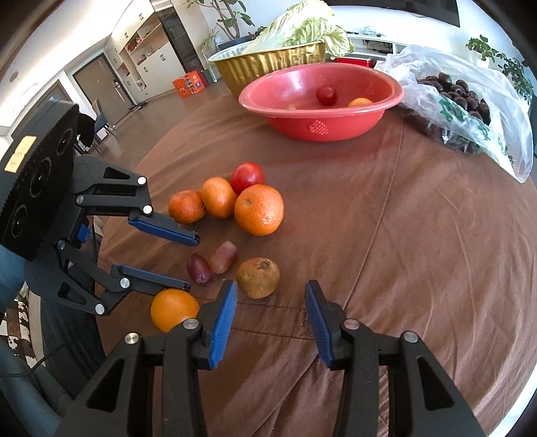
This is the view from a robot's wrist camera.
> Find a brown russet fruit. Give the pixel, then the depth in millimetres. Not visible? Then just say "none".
[258, 277], 123 millimetres
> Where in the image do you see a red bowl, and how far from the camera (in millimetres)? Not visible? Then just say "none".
[385, 100], 136 millimetres
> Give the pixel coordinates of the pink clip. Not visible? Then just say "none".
none
